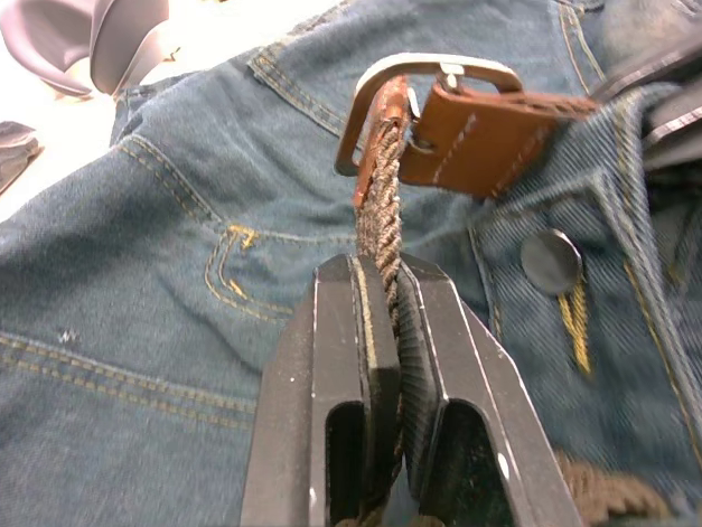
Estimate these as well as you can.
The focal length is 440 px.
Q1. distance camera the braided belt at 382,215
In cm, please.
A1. 8.7cm

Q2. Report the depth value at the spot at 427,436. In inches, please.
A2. 2.4in

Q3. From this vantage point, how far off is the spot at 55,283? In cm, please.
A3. 17.2cm

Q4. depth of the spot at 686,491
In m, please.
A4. 0.089m

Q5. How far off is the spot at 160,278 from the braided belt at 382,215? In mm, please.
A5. 129mm

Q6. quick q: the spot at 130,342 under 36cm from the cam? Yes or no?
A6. yes

